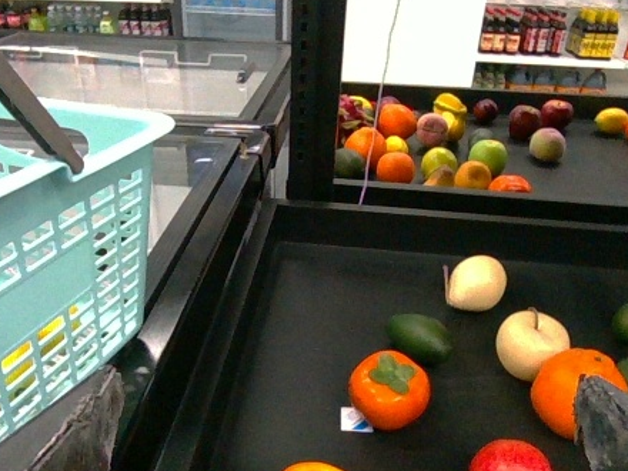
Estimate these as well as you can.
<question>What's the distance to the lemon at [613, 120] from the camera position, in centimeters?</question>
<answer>about 156.8 centimeters</answer>
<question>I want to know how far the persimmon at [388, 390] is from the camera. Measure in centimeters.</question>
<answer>about 59.3 centimeters</answer>
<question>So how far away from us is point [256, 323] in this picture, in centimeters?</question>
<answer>about 76.8 centimeters</answer>
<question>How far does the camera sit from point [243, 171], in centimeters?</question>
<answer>about 85.0 centimeters</answer>
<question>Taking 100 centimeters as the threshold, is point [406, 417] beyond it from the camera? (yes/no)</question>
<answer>no</answer>
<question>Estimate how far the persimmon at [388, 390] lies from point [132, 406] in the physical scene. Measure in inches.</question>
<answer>about 10.9 inches</answer>
